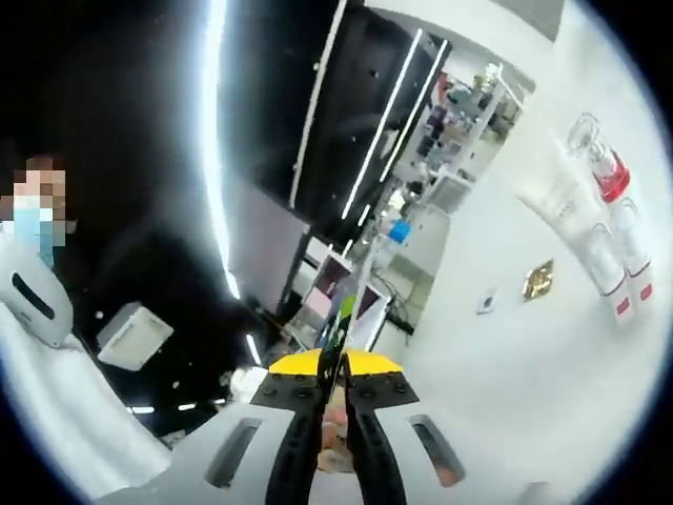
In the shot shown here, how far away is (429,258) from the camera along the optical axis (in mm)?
2714

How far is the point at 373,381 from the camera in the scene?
7.9 centimetres

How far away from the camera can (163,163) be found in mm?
1442

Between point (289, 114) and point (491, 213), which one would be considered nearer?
point (491, 213)

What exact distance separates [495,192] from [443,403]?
709 mm

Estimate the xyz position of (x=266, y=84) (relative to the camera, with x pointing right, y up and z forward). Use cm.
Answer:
(-69.8, 178.0, 177.6)

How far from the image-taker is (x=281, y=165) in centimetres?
286.8

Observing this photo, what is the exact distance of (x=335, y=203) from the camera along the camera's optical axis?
490.4 centimetres

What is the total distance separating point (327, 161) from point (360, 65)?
6.017ft

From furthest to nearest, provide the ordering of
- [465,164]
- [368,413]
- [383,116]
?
[383,116] > [465,164] > [368,413]

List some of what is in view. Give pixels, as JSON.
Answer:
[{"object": "clear red-capped bottle", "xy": [594, 152]}, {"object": "thin card", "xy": [339, 321]}]

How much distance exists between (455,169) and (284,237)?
2.28 meters

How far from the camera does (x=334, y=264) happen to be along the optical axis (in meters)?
0.73

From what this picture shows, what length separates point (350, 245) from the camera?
5.35 metres

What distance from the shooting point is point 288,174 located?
3.10 metres

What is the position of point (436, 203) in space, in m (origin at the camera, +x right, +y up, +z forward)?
(1.002, 0.484, 1.950)

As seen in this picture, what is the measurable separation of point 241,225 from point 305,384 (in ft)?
2.61

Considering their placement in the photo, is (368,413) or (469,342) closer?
(368,413)
